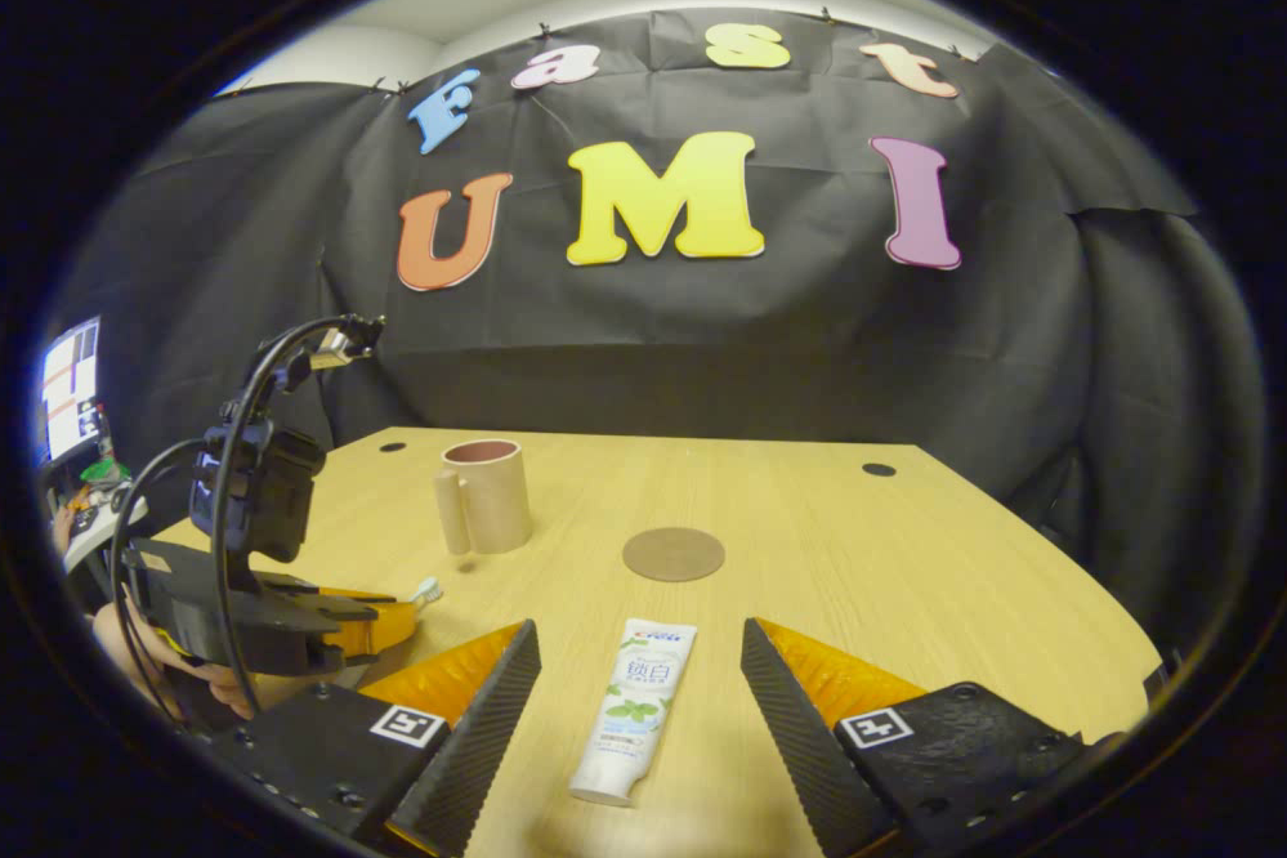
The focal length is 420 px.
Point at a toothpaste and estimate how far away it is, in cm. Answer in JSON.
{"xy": [637, 707], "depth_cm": 18.0}
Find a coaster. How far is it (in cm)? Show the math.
Pixel: (673, 555)
Endpoints: (622, 555), (724, 555)
Size in the image = 724 − 622 = 102 px
Physical size ≈ 9.2 cm
Distance = focal length × physical size / size in the image = 420 × 9.2 / 102 = 37.9 cm
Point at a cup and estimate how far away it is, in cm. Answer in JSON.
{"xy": [488, 495], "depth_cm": 34.4}
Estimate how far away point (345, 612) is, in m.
0.168
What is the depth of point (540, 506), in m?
0.465
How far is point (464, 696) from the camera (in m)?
0.087
